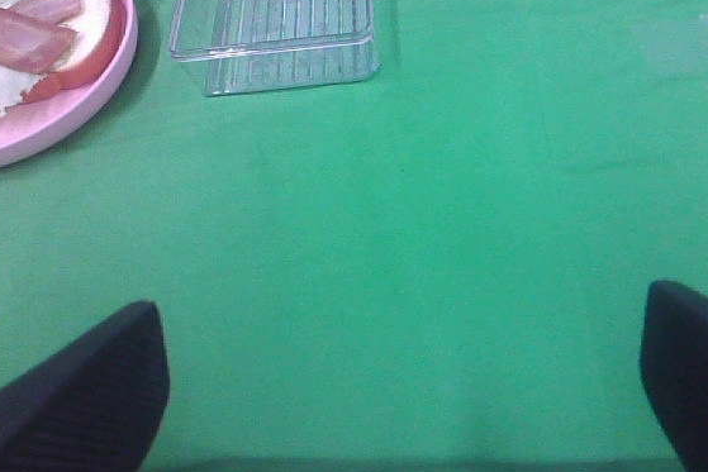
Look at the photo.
The approach-axis offset between the TCP and the plate seen at <32, 127> is 31 cm.
The left/right displacement of the bacon strip seen at <27, 44> relative to the tool tip is 24 cm left.
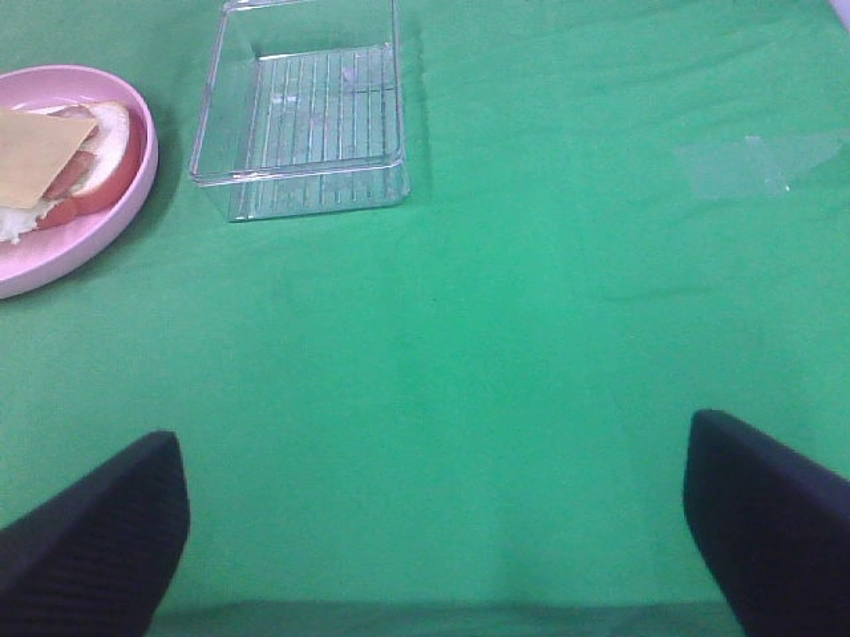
The approach-axis offset between the TCP and the plate seen at <45, 255> is 31 cm.
The left/right displacement of the plate seen at <45, 255> relative to the tool tip is 24 cm left.
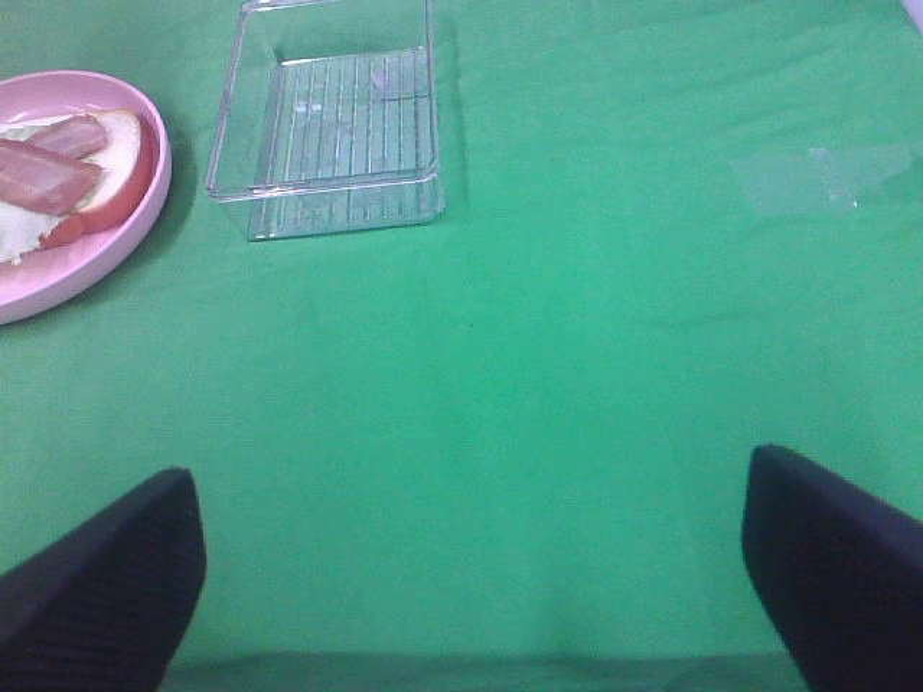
The approach-axis offset between the TCP and the plate seen at <49, 277> is 31 cm.
The left/right displacement of the bacon strip seen at <43, 180> relative to the tool tip is 24 cm left.
